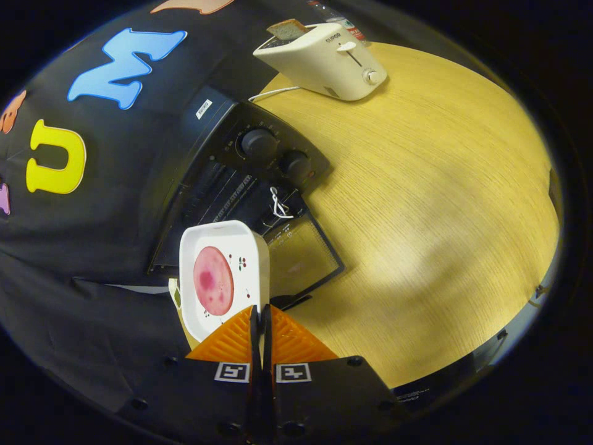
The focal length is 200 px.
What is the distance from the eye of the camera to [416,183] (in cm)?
21.5

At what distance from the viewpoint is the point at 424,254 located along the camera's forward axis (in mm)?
192

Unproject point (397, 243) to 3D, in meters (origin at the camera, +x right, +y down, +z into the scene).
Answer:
(0.123, 0.028, 0.216)

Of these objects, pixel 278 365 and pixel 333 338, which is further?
pixel 333 338

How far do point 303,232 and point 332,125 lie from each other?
8.89 inches

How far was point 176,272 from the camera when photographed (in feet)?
1.009

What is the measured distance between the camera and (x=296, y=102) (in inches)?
15.64

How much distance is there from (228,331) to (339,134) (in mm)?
345

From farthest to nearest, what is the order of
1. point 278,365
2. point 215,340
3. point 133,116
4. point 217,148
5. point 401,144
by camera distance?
1. point 133,116
2. point 401,144
3. point 217,148
4. point 215,340
5. point 278,365

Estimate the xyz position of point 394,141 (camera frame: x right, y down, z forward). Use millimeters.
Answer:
(150, -135, 245)

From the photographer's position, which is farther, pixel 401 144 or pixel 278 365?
pixel 401 144

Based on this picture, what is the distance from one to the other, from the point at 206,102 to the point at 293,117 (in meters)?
0.240

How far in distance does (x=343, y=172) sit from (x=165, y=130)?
56.0cm

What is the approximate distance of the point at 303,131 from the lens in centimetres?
35.7

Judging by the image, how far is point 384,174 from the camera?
0.809 ft

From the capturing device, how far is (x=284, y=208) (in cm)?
27.4

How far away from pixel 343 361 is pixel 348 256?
0.194 meters

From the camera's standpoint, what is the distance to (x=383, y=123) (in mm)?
260

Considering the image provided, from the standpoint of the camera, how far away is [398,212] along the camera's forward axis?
0.736 feet

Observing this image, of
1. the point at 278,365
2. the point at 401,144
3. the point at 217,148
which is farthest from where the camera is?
the point at 401,144

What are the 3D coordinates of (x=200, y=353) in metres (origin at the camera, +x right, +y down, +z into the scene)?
(-0.045, 0.077, 0.070)
